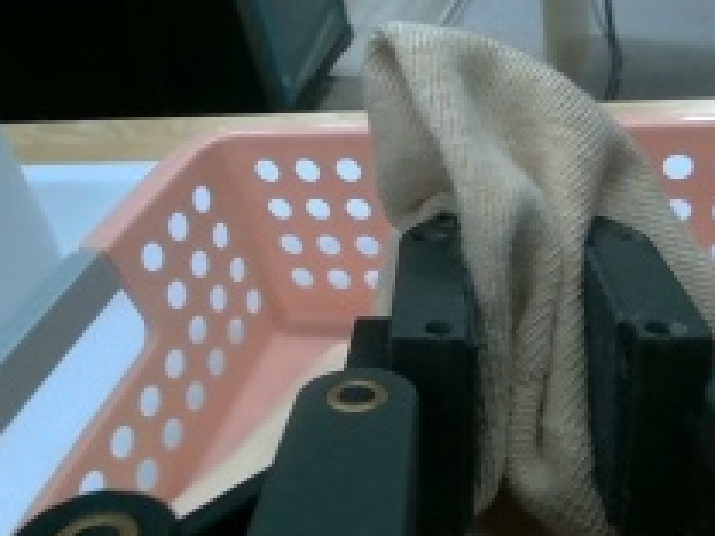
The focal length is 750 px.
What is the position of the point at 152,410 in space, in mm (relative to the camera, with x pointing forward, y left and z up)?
(235, 60, -43)

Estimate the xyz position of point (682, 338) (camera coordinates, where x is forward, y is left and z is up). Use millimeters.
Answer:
(73, -33, -7)

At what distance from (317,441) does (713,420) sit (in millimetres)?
37

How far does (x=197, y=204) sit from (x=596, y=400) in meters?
0.191

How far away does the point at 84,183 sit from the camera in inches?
17.16

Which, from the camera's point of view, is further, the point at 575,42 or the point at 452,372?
the point at 575,42

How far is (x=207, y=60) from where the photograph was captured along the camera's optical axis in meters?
1.507

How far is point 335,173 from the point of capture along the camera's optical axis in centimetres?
25.3

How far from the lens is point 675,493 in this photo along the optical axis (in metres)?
0.077

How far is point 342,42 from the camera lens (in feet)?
6.982

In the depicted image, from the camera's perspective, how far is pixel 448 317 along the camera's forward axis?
8.0cm

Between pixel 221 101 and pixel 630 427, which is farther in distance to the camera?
pixel 221 101

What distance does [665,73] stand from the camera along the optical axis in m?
1.719

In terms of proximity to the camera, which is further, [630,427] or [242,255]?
[242,255]

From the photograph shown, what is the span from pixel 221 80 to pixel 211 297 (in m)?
1.358

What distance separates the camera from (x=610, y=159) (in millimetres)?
105

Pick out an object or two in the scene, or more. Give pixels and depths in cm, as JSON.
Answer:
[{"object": "beige sock", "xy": [507, 204], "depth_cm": 9.2}]
